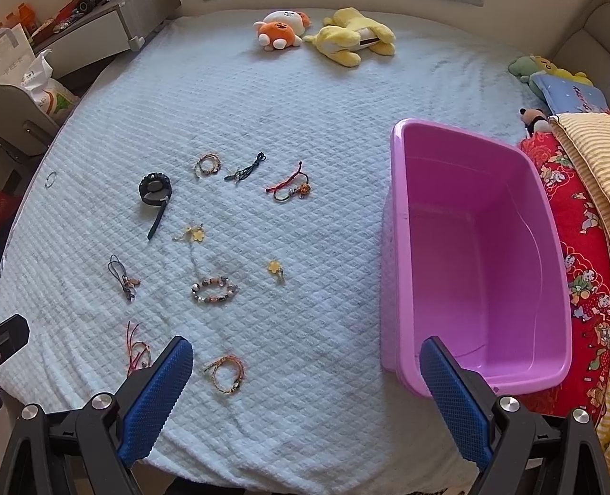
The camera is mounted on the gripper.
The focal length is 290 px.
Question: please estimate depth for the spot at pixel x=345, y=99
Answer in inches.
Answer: 25.2

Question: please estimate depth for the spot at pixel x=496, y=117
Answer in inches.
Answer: 25.3

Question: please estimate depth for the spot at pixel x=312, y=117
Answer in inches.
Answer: 24.1

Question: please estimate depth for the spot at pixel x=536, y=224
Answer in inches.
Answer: 13.4

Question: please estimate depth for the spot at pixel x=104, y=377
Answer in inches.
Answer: 15.5

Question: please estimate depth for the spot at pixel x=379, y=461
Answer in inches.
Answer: 13.6

